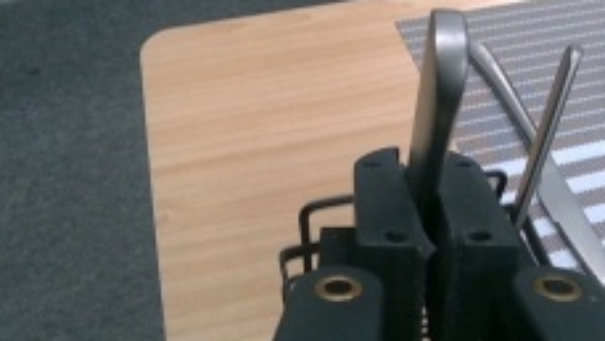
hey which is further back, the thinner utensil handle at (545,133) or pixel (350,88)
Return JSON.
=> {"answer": "pixel (350,88)"}
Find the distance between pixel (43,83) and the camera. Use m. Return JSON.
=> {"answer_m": 1.261}
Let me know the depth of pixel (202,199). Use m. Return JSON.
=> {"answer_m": 0.349}
